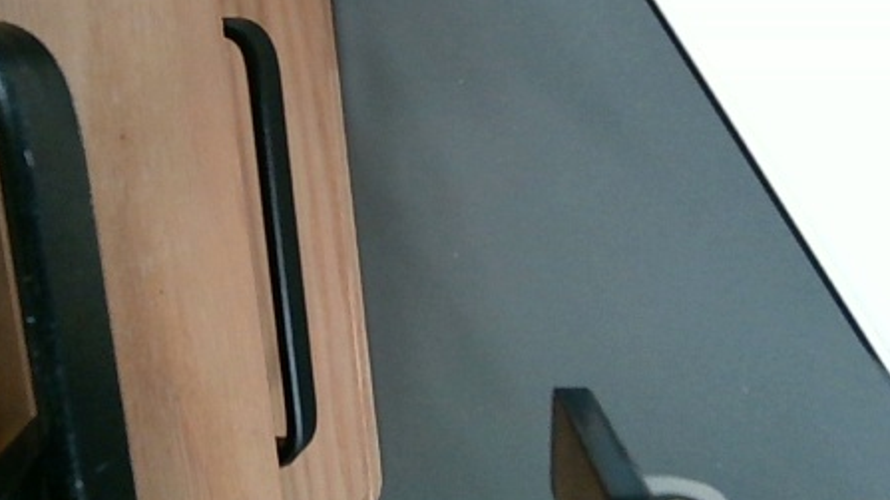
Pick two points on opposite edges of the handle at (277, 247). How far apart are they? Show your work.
Real size ≈ 15.9 cm
Edges: (248, 20), (303, 448)
Size in pixels = √((303 − 248)² + (448 − 20)²) = 432 px
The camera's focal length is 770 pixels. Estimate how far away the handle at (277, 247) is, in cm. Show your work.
Depth = focal length × real size ÷ size in pixels = 770 × 15.9 ÷ 432 = 28.3 cm
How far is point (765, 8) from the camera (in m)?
0.317
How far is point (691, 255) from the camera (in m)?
0.346
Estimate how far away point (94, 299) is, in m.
0.126
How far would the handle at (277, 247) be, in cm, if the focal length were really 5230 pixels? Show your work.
Depth = focal length × real size ÷ size in pixels = 5230 × 15.9 ÷ 432 = 192.5 cm
